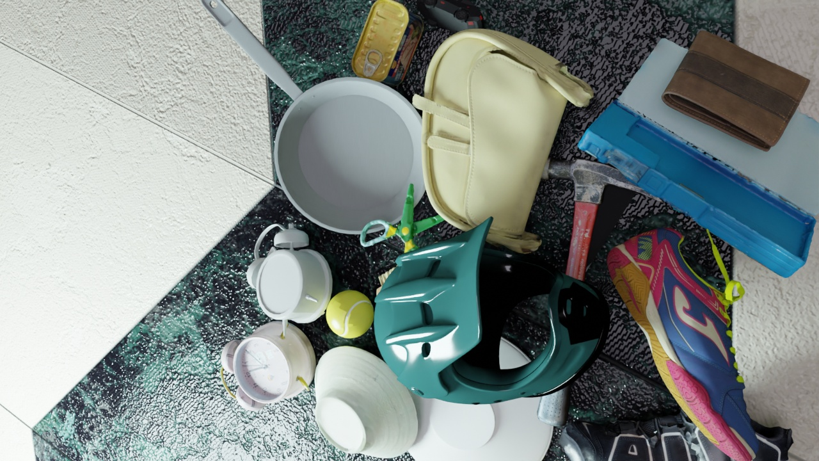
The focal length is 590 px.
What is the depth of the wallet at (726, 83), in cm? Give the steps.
Endpoints: (679, 64), (792, 118)
Physical size ≈ 12.9 cm
Size in pixels = √((792 − 679)² + (118 − 64)²) = 125 px
Depth = focal length × physical size ÷ size in pixels = 590 × 12.9 ÷ 125 = 60.9 cm
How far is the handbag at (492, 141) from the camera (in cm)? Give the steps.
Endpoints: (522, 40), (457, 227)
Physical size ≈ 22.9 cm
Size in pixels = √((522 − 457)² + (227 − 40)²) = 198 px
Depth = focal length × physical size ÷ size in pixels = 590 × 22.9 ÷ 198 = 68.2 cm
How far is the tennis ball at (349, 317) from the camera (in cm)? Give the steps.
Endpoints: (349, 289), (349, 338)
Physical size ≈ 6.7 cm
Size in pixels = 338 − 289 = 49 px
Depth = focal length × physical size ÷ size in pixels = 590 × 6.7 ÷ 49 = 80.7 cm
